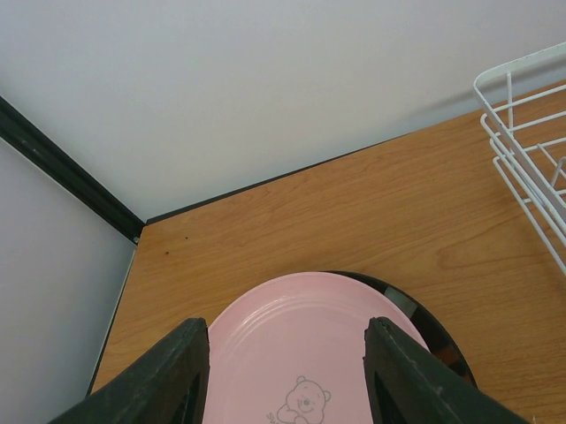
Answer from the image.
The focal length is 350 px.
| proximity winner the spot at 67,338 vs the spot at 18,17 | the spot at 18,17 |
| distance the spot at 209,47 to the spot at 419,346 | 41 centimeters |
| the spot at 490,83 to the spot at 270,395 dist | 44 centimeters |
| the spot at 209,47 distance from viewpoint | 40 centimeters |
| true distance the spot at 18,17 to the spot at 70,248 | 30 centimeters |
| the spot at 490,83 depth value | 43 centimeters |
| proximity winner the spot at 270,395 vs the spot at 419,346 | the spot at 419,346 |
